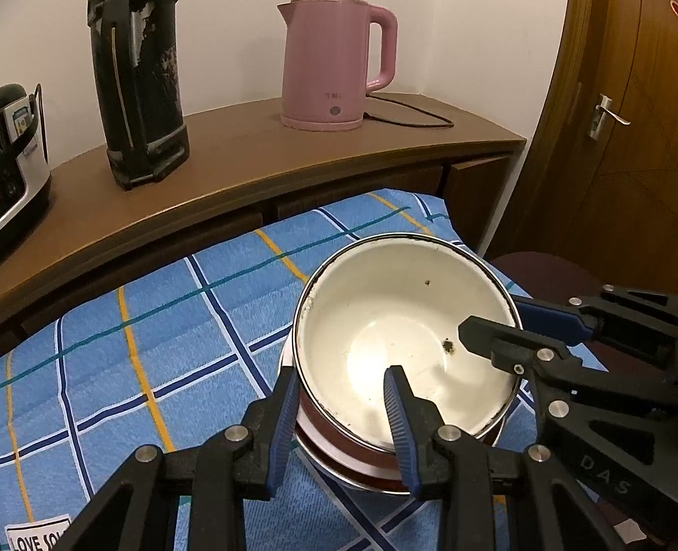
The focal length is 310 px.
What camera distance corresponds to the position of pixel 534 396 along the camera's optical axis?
89 millimetres

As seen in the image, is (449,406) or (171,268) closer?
(449,406)

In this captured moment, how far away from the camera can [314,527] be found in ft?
0.45

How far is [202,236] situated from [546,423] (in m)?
0.34

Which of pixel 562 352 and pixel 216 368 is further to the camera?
pixel 216 368

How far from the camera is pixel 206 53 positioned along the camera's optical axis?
1.567ft

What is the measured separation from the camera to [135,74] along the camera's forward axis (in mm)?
219

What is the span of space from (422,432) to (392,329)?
0.312 ft

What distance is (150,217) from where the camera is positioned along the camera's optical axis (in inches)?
10.36

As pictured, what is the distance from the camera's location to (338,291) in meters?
0.16

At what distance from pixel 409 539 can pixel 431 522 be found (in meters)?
0.02

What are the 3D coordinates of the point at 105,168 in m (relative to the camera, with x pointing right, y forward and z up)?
(-0.366, 0.358, 0.176)

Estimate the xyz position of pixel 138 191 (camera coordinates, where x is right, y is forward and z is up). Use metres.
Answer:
(-0.238, 0.300, 0.105)

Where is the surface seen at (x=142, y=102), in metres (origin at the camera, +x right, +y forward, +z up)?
(-0.215, 0.248, 0.196)

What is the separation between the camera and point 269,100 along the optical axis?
0.63m

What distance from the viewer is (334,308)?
0.16 meters

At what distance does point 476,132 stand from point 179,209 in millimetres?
620

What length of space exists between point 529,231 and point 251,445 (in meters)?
0.96

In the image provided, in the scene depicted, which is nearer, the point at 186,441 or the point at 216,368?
the point at 186,441

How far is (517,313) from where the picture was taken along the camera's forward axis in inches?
5.27

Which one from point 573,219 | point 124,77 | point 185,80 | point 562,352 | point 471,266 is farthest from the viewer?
point 573,219

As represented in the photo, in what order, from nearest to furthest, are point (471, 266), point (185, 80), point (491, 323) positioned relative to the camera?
point (491, 323) → point (471, 266) → point (185, 80)

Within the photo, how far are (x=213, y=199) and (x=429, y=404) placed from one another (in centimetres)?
29.1
